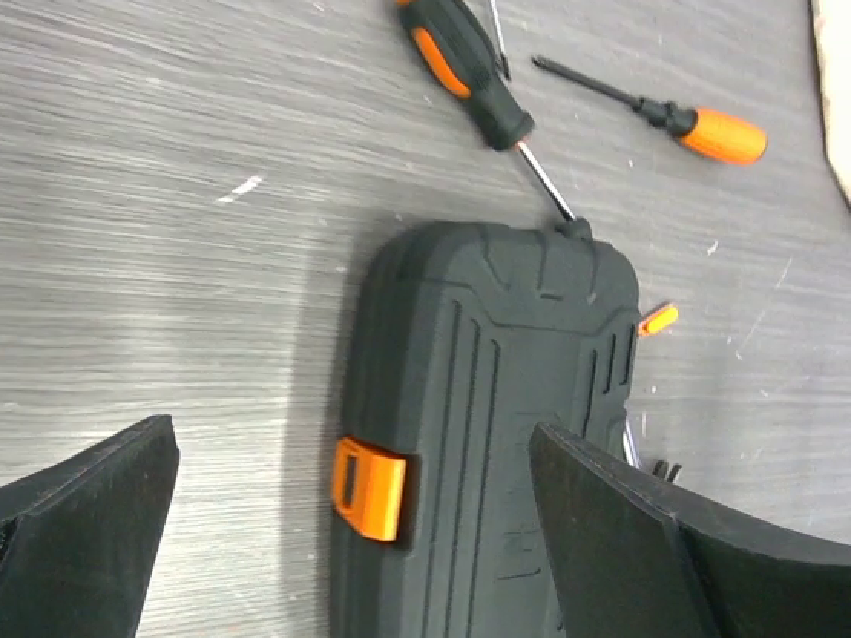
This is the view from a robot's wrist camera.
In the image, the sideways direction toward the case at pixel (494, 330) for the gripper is right.
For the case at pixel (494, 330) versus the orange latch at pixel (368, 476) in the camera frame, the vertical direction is up.
